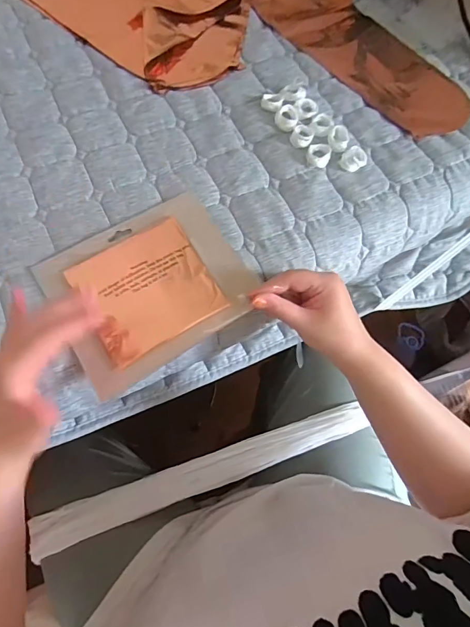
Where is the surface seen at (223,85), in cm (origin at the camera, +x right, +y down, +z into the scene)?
(-1.6, -29.9, 52.0)

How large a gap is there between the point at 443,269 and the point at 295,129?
36.1 cm

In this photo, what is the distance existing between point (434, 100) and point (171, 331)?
1.575 feet

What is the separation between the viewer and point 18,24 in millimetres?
541

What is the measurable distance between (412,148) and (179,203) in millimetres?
299

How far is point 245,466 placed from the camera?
1.794 feet

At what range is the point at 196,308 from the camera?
0.404 meters

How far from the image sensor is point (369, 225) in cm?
46.5

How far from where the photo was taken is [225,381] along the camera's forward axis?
1102mm

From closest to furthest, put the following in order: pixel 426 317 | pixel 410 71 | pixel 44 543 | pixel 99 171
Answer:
1. pixel 99 171
2. pixel 44 543
3. pixel 410 71
4. pixel 426 317

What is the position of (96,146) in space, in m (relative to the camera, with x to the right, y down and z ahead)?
(-0.169, -0.204, 0.477)

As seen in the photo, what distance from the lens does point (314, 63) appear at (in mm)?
550

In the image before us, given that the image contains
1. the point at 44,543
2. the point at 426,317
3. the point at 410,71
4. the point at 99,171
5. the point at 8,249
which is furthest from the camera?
the point at 426,317

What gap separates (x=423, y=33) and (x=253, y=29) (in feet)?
0.794

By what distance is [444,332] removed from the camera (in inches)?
40.77

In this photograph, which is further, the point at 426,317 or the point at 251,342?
the point at 426,317

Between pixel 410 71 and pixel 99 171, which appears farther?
pixel 410 71

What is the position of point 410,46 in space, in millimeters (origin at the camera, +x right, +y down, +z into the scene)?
(251, -383, 579)

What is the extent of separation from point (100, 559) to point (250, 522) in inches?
8.35

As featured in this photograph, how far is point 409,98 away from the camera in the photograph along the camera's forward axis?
569 millimetres

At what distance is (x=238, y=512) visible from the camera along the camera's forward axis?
486 millimetres

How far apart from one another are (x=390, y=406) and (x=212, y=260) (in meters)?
0.235
